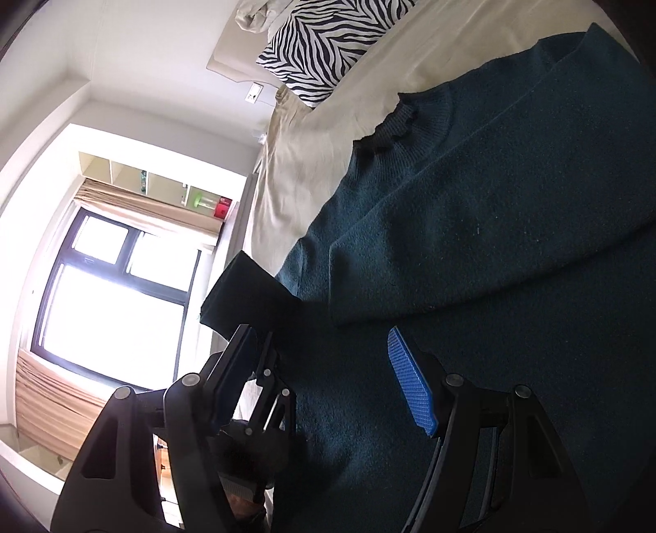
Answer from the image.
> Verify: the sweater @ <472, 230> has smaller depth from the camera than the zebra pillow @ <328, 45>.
Yes.
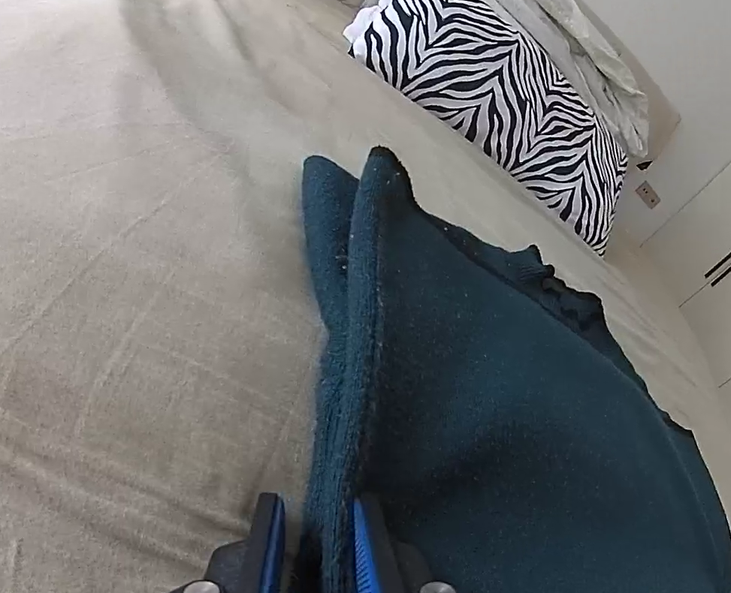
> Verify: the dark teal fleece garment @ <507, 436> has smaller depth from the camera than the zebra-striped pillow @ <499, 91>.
Yes.
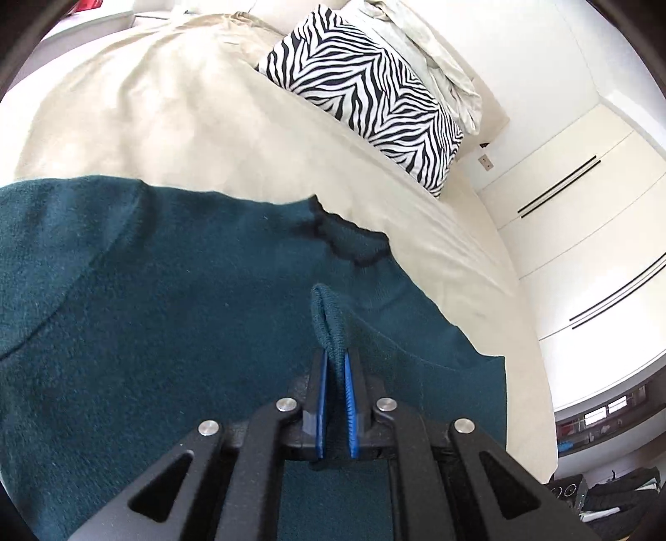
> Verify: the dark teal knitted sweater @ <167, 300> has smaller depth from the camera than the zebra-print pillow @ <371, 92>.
Yes.
